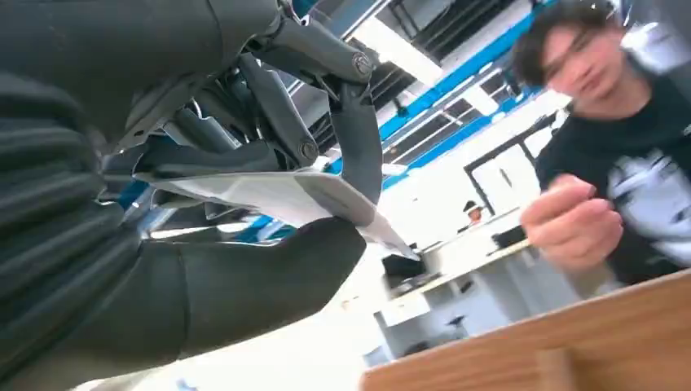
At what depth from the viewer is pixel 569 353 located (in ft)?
0.41

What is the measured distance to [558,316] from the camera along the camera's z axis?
132 millimetres

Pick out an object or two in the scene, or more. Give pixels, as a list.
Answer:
- thin white card [278, 195]
